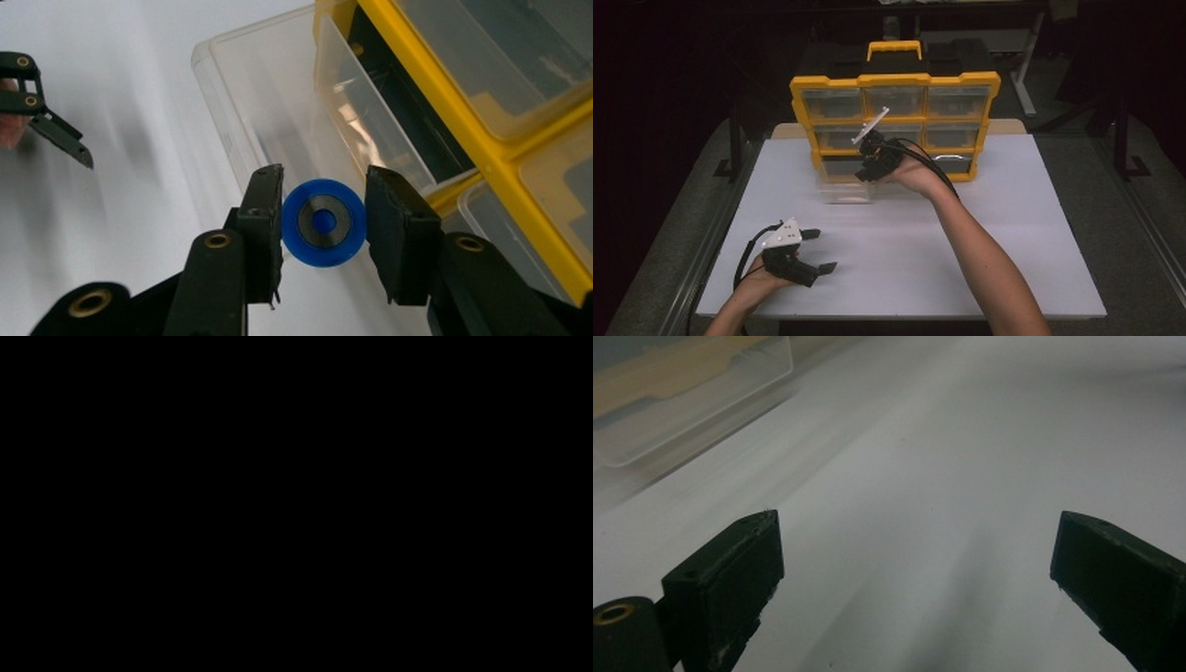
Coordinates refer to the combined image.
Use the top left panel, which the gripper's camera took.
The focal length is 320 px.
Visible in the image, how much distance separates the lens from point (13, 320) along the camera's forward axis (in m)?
0.204

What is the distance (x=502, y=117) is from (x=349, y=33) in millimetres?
119

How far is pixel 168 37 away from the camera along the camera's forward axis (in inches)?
11.80

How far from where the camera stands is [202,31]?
0.994 ft

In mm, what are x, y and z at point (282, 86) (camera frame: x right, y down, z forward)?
(-10, -60, 231)

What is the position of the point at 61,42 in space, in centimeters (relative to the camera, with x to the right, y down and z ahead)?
(-22.3, -11.9, 29.2)

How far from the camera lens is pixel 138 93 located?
27.4 centimetres

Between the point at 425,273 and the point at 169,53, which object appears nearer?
the point at 425,273

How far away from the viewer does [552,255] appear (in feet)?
0.382

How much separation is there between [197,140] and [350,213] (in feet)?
0.658

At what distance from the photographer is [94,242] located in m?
0.224

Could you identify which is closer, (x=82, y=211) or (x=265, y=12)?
(x=82, y=211)

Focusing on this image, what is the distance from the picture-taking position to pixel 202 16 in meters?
0.310

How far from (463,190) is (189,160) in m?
0.195

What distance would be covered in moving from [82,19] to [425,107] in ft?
1.087

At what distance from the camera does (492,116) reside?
0.417ft

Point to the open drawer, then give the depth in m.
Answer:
(276, 129), 0.264 m
